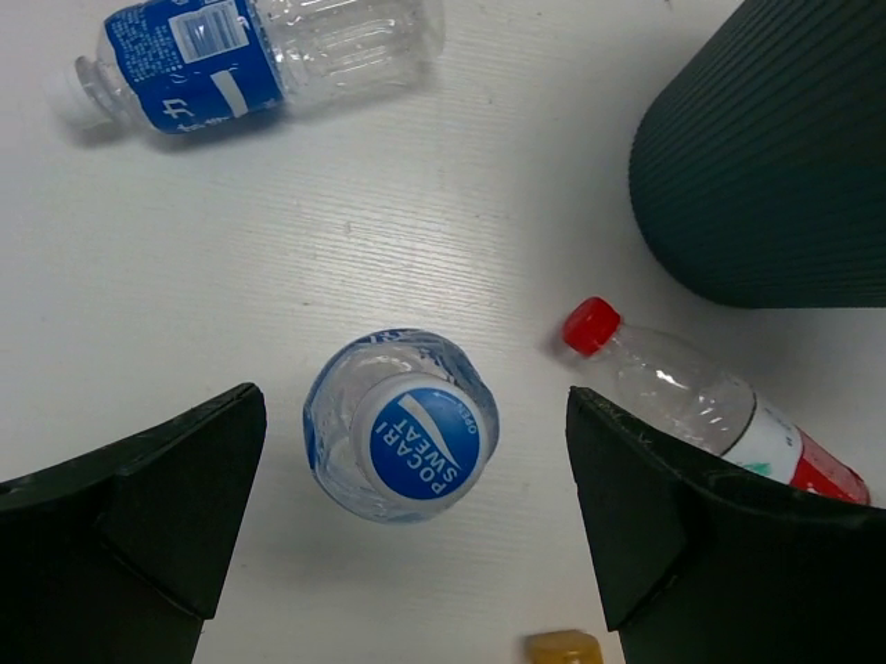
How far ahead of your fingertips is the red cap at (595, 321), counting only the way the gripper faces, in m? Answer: 0.111
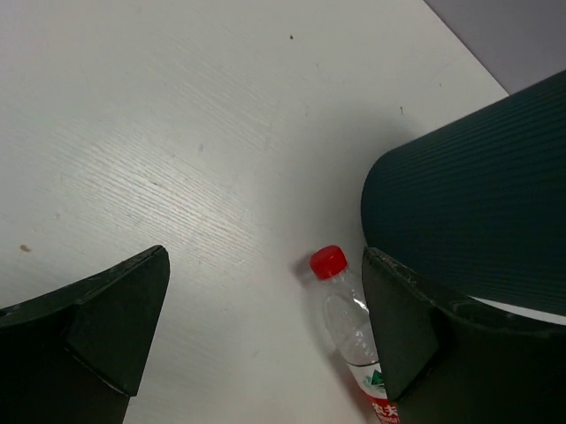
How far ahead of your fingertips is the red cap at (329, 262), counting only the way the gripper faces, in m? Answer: 0.078
